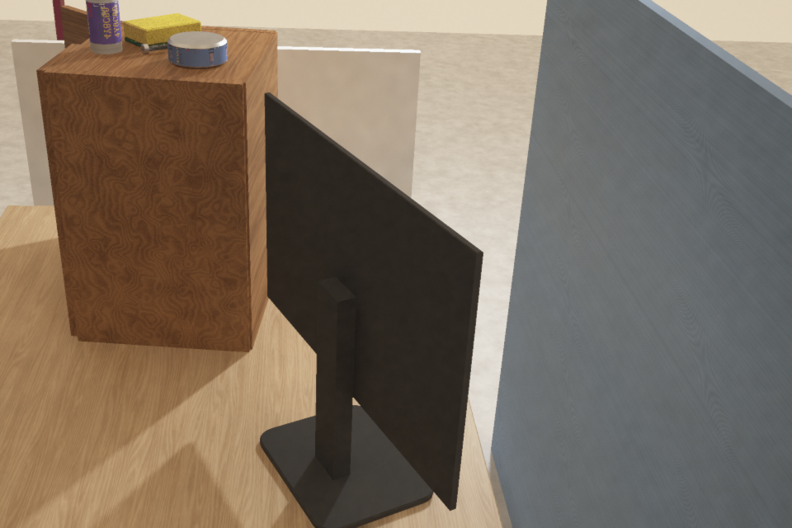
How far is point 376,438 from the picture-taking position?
4.281ft

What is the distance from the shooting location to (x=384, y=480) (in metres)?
1.229

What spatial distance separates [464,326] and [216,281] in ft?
2.072

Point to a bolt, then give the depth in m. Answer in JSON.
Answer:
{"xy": [153, 48], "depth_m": 1.396}

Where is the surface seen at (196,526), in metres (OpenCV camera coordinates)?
(-0.245, 0.323, 1.151)

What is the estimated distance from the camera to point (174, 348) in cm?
149.4

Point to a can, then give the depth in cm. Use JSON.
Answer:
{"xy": [197, 49], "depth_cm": 132.5}

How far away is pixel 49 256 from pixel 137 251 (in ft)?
1.344

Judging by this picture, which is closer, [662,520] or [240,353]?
[662,520]

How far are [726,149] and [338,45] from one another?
480.8 cm

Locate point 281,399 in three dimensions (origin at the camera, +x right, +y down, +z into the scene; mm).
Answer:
(-169, 201, 1389)

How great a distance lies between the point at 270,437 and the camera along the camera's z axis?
129.4 cm

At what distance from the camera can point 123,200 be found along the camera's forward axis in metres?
1.380

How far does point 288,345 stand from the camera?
1520mm

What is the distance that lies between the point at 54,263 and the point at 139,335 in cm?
33.8

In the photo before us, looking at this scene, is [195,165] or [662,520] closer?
[662,520]

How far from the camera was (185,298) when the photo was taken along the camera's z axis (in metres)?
1.453

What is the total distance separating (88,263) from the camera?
1432 mm

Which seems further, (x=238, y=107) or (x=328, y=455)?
(x=238, y=107)
